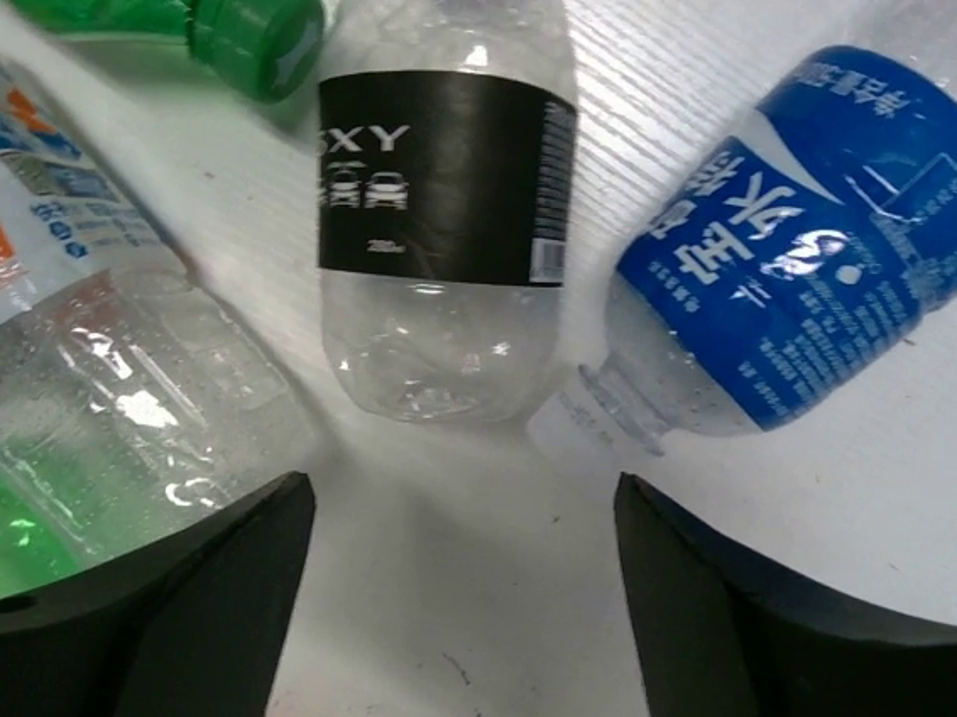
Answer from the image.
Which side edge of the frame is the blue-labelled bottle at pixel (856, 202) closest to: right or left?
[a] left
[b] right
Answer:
[b]
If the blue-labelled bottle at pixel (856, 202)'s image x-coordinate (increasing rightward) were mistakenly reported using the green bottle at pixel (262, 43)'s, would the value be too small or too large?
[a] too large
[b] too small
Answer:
[b]
